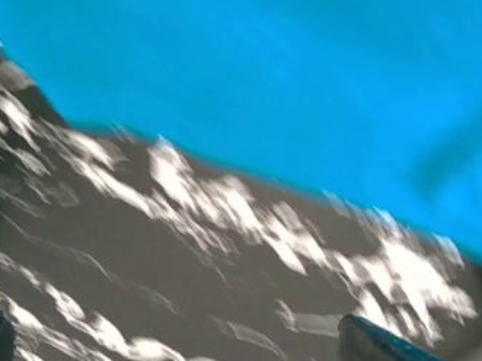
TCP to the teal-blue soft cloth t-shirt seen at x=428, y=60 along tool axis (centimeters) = 9
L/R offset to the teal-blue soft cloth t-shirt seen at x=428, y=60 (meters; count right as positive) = 0.08
